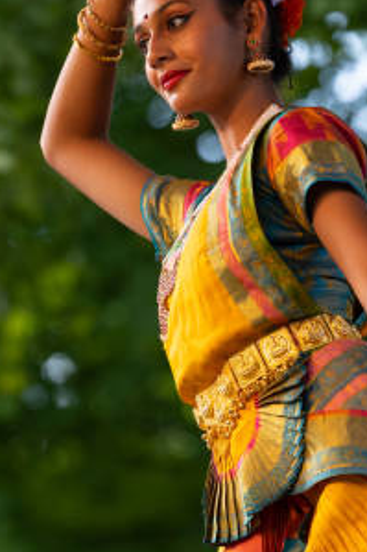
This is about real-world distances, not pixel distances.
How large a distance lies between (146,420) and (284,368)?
46.5ft

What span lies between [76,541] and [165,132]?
265cm

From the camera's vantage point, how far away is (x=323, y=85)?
17.5m

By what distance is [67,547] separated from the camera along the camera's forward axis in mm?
19394

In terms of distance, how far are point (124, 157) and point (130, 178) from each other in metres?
0.10

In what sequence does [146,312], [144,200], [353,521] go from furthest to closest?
1. [146,312]
2. [144,200]
3. [353,521]

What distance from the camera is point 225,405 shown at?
5.05 metres

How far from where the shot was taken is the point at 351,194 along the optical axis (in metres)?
4.72

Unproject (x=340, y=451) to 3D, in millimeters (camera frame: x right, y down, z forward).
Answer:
(207, 232, 4750)

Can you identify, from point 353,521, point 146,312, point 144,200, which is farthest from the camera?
point 146,312

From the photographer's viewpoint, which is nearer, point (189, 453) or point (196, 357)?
point (196, 357)

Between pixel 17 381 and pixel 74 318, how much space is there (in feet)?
3.98

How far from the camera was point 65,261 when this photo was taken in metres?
17.6

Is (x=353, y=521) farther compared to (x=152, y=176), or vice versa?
(x=152, y=176)

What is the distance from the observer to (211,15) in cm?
535

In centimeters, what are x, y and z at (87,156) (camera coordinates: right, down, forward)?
(-16, -20, 592)

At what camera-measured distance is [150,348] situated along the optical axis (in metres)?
17.5

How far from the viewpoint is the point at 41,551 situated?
62.7ft

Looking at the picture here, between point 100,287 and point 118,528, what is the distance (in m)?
1.79

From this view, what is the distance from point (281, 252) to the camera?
4.98 metres

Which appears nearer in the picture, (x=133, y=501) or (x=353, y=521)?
(x=353, y=521)

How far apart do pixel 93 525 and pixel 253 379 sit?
14307 millimetres

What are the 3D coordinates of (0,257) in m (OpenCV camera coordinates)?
(-0.82, -0.08, 16.16)
